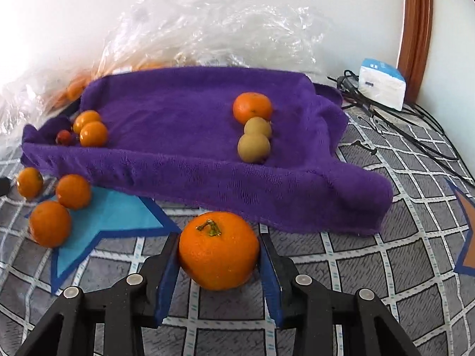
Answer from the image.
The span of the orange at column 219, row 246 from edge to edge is 0.037 m.
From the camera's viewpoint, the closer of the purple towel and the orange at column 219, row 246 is the orange.
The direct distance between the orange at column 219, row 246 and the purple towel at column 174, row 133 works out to 0.157 m.
